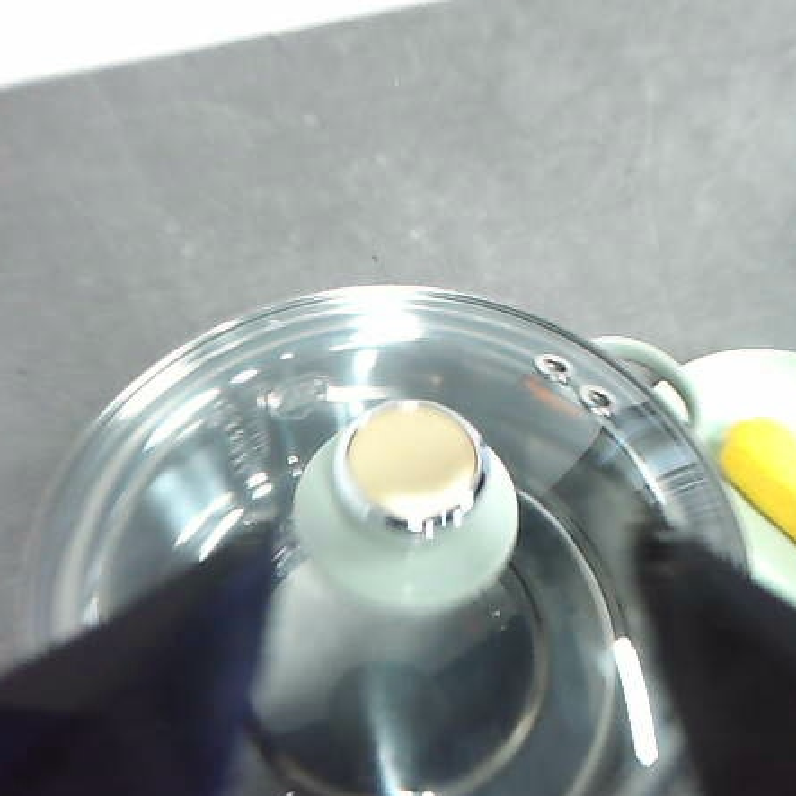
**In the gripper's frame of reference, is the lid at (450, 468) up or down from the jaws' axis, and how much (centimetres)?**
The up/down move of the end effector in its own frame that lines it up with the lid at (450, 468) is 3.5 centimetres down.

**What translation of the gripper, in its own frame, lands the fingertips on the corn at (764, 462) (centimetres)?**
The TCP reaches the corn at (764, 462) after a tool-frame translation of 16.3 centimetres right, 12.4 centimetres down and 27.7 centimetres forward.

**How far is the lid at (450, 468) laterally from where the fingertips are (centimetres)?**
Centering the tool tip on the lid at (450, 468) calls for a sideways translation of 0.2 centimetres left.

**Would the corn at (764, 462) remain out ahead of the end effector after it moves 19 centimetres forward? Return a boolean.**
true

